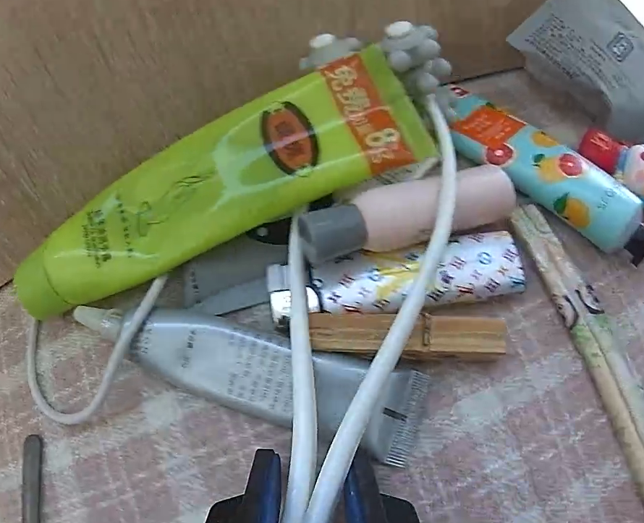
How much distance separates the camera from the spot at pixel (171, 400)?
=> About 0.135 meters.
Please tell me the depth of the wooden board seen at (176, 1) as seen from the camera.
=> About 0.123 meters.
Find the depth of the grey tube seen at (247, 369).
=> About 0.127 meters.
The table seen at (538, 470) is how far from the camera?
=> About 0.111 meters.
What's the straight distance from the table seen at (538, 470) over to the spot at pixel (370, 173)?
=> About 0.102 meters.
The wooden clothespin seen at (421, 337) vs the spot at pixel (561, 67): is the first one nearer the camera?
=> Yep.
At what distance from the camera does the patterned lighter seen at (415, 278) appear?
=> About 0.120 meters.
